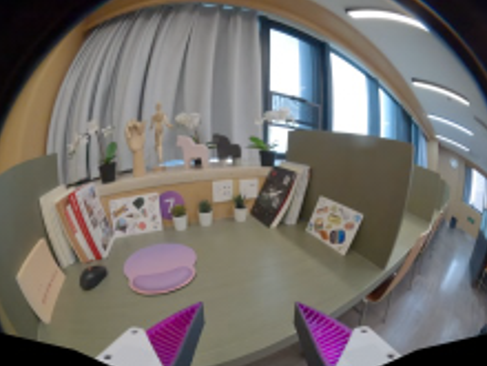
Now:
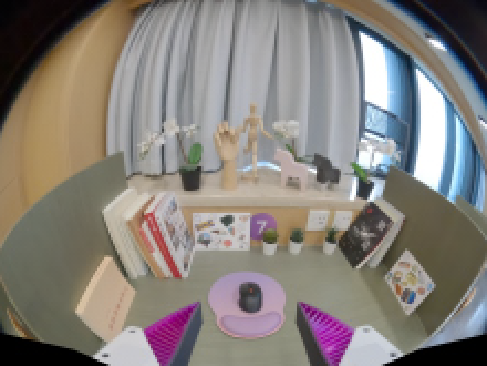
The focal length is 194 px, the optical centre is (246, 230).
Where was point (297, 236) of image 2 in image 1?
[205, 207]
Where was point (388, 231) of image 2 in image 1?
[294, 183]
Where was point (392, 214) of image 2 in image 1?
[296, 167]
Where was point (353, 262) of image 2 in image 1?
[267, 223]
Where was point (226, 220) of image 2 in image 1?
[138, 203]
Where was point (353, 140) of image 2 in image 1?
[257, 126]
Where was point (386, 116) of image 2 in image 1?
[294, 102]
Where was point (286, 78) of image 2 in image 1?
[192, 81]
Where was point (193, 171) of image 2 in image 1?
[109, 164]
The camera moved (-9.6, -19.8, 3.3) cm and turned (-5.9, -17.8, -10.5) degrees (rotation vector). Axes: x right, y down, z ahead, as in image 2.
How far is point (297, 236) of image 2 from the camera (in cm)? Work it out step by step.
Match in image 1: (205, 207)
Lens distortion: small
Without the rotation = (205, 207) rotated by (5.9, 17.8, 10.5) degrees = (272, 185)
Disparity in y = 185 − 236 = -51 px
Pixels from centre = 185 − 230 = -45 px
Depth = (focal length × move down − pixels from centre × move ahead) ÷ disparity = (194 × (-19.8) − (-45) × 3.3) ÷ (-51) = (-3841.2 − (-148.5)) ÷ (-51) = -3692.7 ÷ (-51) = 72.4 cm
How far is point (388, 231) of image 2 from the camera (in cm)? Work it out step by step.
Match in image 1: (294, 183)
Lens distortion: too large to triangulate
Depth ≈ 56.8 cm
